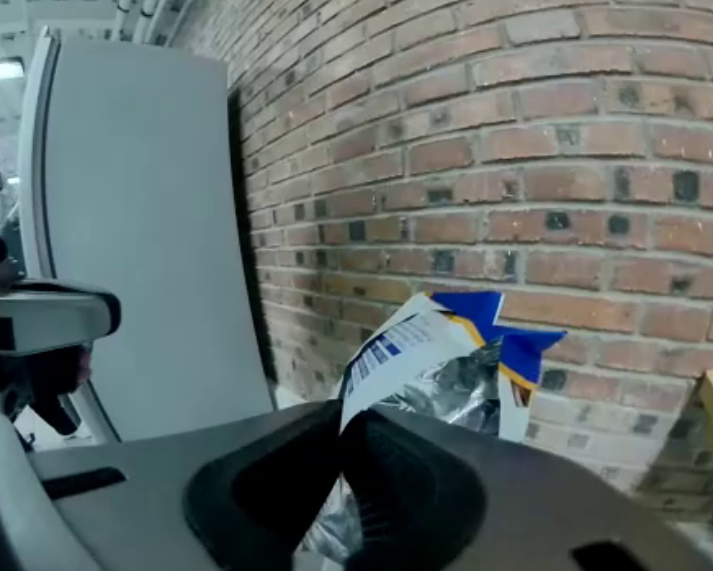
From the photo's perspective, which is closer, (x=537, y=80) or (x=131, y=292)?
(x=537, y=80)

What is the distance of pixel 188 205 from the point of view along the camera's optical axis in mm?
560

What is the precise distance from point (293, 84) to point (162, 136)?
36.4 cm

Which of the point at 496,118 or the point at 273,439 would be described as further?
the point at 496,118

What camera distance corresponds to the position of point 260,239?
2.412 feet

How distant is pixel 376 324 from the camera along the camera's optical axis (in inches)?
20.76

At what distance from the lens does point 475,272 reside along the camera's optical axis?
374mm

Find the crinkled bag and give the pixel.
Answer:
(435,350)

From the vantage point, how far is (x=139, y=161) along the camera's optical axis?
0.436 meters

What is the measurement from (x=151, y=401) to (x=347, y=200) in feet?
2.357

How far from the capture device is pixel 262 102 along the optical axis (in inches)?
23.00

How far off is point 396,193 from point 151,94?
26.77 inches

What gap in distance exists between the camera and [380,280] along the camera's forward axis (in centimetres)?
49.4

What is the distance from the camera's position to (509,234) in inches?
12.92

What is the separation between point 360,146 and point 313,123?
15.5cm

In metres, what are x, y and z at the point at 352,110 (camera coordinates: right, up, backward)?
(-0.005, 0.349, -0.428)

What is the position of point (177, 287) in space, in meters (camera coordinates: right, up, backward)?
(-0.470, -0.007, -0.559)
